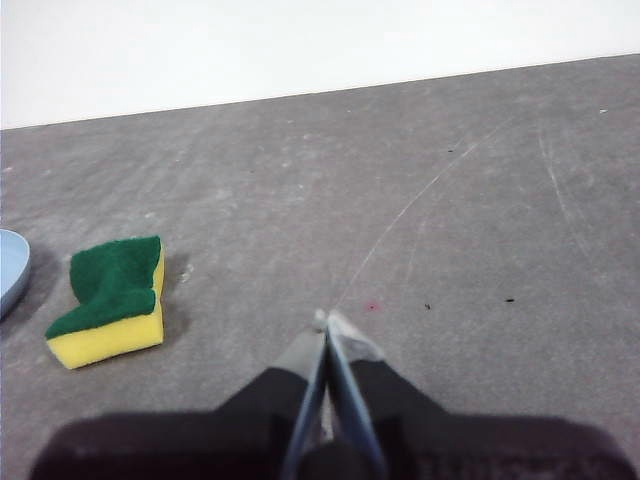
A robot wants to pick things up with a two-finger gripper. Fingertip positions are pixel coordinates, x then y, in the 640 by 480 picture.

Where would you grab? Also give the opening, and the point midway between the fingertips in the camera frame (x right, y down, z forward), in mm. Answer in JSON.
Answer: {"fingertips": [[62, 313], [181, 284]], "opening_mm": 86, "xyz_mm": [-152, 45, 336]}

